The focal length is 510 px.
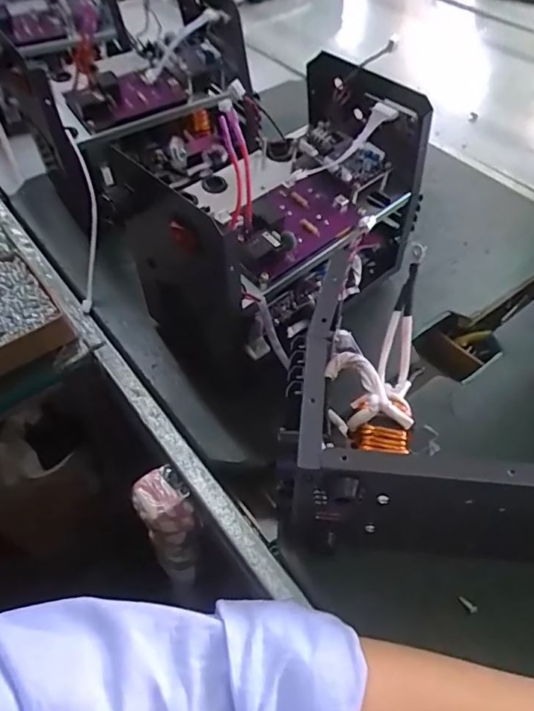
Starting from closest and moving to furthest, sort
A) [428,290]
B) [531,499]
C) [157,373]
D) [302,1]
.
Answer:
[531,499] < [157,373] < [428,290] < [302,1]

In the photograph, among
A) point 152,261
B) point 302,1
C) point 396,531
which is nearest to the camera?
point 396,531

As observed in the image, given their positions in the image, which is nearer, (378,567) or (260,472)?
(378,567)

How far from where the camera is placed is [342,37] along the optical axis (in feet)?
4.58

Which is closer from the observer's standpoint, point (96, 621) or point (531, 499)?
point (96, 621)

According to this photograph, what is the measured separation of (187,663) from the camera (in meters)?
0.27

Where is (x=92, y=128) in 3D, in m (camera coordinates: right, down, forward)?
(-0.201, -0.260, 0.591)

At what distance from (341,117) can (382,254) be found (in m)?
0.16

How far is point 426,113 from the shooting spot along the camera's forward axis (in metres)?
0.46

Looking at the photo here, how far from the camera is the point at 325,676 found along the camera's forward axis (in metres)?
0.28

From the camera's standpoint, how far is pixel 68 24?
76.2 cm

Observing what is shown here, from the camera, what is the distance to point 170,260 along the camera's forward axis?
444 mm

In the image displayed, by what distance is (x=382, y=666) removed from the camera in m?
0.31

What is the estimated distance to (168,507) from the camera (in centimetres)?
48.6

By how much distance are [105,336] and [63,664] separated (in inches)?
15.42

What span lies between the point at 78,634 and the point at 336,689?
0.14 meters

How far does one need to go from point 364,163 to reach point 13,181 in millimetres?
566

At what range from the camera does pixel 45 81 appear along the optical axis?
1.693 ft

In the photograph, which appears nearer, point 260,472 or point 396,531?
point 396,531

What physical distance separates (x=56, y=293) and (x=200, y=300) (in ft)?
0.80

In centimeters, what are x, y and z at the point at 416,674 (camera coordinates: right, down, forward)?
(8.9, 18.9, 30.5)

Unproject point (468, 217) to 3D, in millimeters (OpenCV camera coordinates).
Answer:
(279, -191, 712)

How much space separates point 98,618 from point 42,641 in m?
0.03
